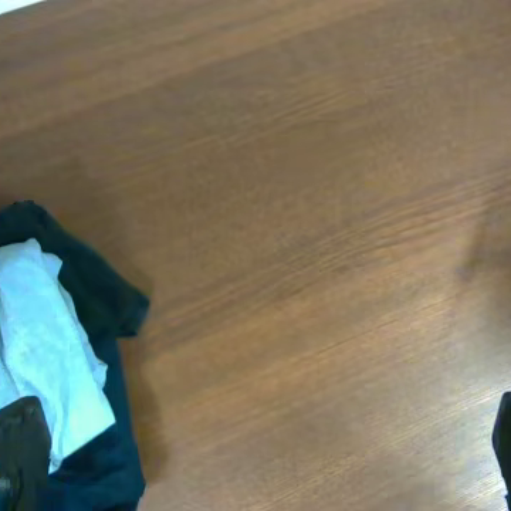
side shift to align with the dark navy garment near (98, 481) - 0.142 metres left
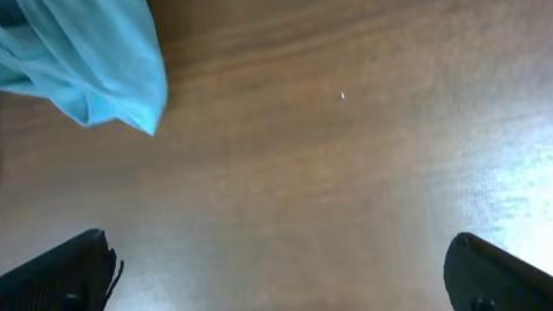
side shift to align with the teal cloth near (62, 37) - 0.135 metres left
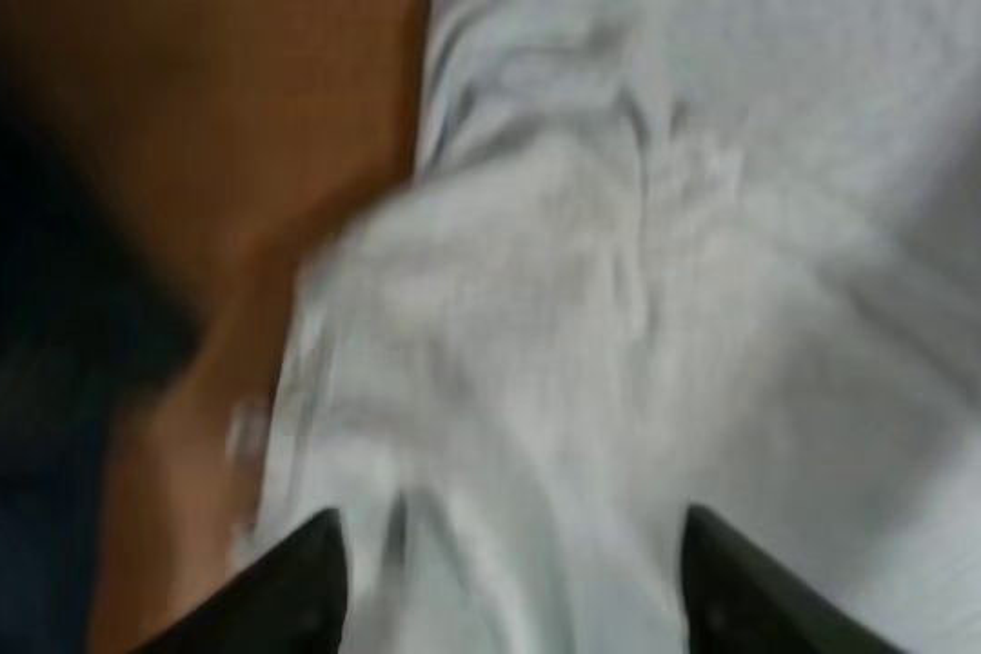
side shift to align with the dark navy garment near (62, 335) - 0.150 metres left
